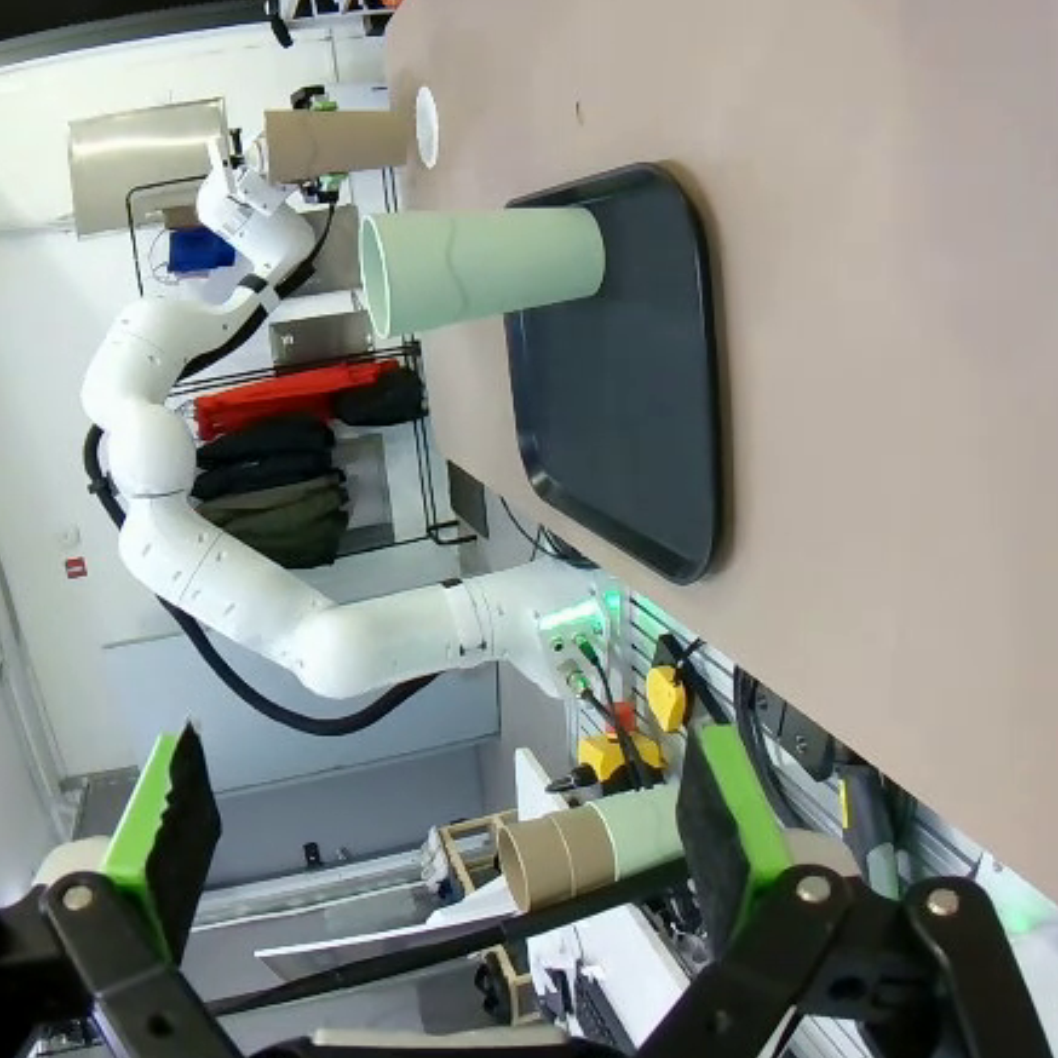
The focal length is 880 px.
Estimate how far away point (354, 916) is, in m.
3.60
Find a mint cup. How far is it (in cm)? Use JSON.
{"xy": [441, 269], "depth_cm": 54.5}
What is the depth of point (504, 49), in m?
0.67
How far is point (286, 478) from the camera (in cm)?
418.1
